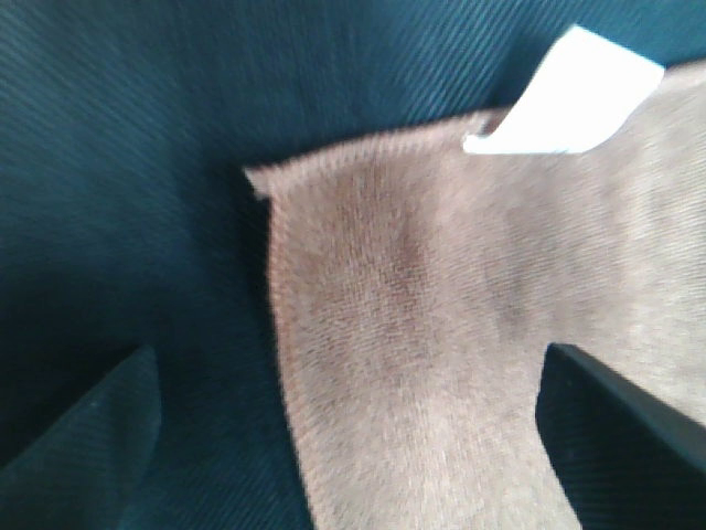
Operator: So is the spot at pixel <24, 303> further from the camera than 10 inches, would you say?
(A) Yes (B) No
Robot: B
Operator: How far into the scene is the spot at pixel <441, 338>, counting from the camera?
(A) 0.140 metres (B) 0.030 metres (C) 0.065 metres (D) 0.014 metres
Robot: A
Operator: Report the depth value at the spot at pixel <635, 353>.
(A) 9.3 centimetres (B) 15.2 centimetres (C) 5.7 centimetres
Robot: B
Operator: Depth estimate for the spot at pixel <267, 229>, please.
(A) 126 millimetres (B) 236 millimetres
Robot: A
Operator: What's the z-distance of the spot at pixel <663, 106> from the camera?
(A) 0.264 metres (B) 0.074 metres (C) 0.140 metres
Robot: C
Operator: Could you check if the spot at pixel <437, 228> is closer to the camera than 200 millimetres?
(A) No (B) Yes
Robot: B
